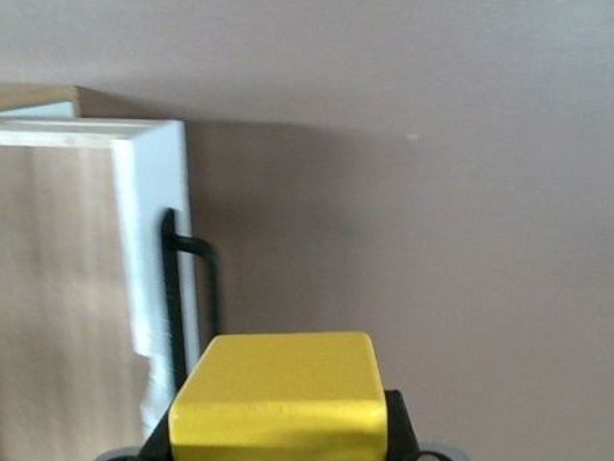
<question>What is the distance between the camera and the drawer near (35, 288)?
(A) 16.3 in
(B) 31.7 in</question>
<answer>(A) 16.3 in</answer>
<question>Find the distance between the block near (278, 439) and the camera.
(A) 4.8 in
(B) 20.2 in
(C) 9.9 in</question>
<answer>(A) 4.8 in</answer>
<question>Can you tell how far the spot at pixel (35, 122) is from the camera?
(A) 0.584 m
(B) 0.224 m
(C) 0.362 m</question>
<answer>(C) 0.362 m</answer>
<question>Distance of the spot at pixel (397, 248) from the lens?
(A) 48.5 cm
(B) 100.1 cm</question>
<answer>(A) 48.5 cm</answer>
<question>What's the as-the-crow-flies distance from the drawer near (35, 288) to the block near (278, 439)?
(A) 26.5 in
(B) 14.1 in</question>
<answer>(B) 14.1 in</answer>
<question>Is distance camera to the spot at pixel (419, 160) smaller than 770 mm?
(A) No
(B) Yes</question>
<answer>(B) Yes</answer>
